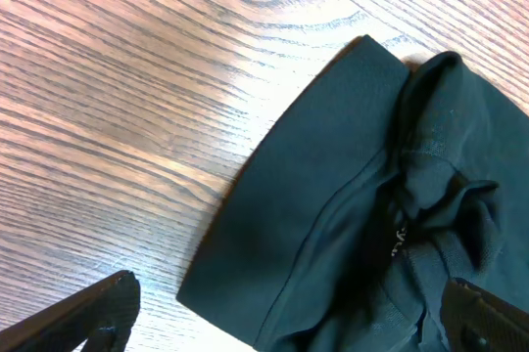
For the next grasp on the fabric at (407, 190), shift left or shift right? Right.
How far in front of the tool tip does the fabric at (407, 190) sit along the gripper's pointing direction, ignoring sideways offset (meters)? 0.083 m.
